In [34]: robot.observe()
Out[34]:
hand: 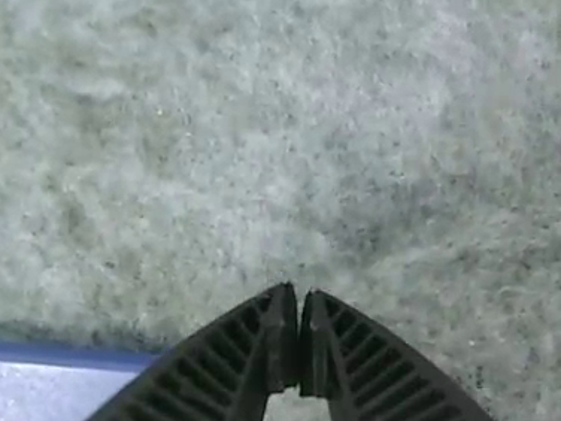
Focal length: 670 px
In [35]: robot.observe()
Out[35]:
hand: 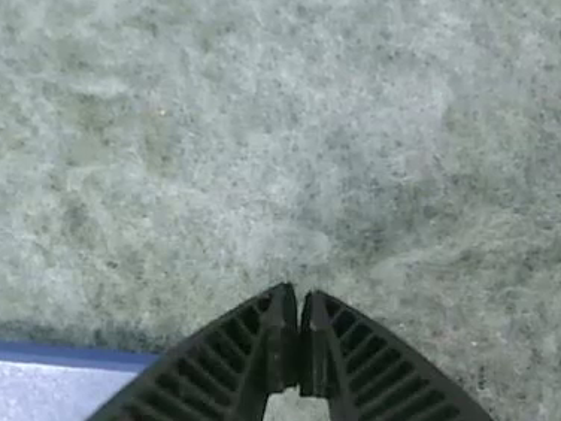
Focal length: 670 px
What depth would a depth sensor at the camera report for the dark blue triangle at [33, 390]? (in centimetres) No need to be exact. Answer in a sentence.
The camera sees the dark blue triangle at [33, 390] at a depth of 14 centimetres.
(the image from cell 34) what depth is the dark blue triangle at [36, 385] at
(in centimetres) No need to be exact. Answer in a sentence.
The range from the camera to the dark blue triangle at [36, 385] is 14 centimetres.
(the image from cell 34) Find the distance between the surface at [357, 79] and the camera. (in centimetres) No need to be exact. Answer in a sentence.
The distance between the lens and the surface at [357, 79] is 14 centimetres.
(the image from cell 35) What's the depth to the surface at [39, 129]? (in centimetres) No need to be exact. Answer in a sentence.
From the look of it, the surface at [39, 129] is 14 centimetres from the camera.
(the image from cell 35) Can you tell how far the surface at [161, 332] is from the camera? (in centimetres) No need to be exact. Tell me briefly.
The surface at [161, 332] sits 15 centimetres from the camera.
